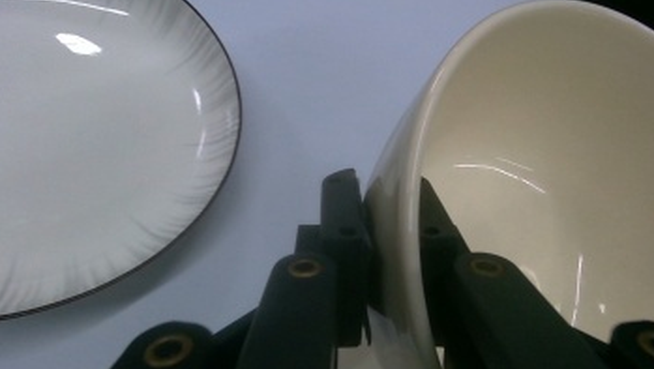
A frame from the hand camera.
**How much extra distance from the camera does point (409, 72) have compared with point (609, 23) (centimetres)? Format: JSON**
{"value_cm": 20.3}

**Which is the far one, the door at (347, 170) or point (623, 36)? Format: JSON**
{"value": null}

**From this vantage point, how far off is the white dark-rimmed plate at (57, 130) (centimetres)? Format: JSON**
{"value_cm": 18.9}

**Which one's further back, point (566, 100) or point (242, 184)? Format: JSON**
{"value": "point (242, 184)"}

